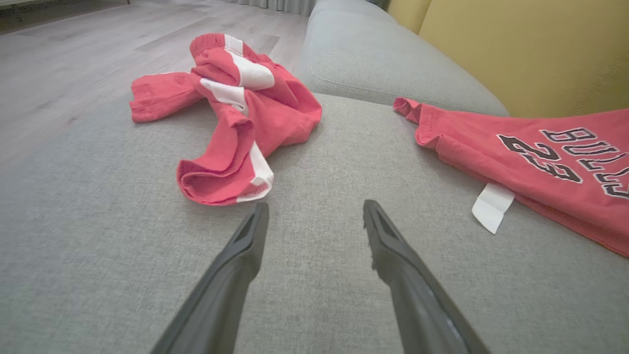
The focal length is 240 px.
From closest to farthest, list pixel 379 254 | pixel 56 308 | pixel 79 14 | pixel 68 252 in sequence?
pixel 379 254 → pixel 56 308 → pixel 68 252 → pixel 79 14

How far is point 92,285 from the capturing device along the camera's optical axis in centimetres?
13.0

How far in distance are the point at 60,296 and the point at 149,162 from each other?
11.4 cm

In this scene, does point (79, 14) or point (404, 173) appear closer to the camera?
point (404, 173)

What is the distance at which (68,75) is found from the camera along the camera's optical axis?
102.0 cm

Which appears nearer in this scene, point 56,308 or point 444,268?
point 56,308

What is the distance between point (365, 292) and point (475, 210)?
0.136m

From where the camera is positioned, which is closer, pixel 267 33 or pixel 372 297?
pixel 372 297

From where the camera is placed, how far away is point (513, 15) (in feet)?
2.255

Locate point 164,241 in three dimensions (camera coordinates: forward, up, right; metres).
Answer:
(0.153, -0.035, -0.097)

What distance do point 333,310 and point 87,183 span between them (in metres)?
0.207

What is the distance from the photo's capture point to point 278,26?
2.375 metres

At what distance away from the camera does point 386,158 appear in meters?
0.249

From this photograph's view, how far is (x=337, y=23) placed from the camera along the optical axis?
933 mm

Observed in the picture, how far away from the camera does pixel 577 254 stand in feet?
0.635

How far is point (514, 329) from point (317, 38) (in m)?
0.878

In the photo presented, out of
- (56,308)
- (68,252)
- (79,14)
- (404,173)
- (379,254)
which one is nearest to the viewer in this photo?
(379,254)

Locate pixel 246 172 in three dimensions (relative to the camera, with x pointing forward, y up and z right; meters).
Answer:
(0.179, 0.011, -0.051)

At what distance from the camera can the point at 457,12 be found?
3.235ft

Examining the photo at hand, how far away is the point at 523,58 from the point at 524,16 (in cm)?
13.8

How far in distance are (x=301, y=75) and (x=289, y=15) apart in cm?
303.3

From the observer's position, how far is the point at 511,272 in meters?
0.172

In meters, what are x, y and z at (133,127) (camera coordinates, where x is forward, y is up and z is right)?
(0.239, 0.061, -0.184)
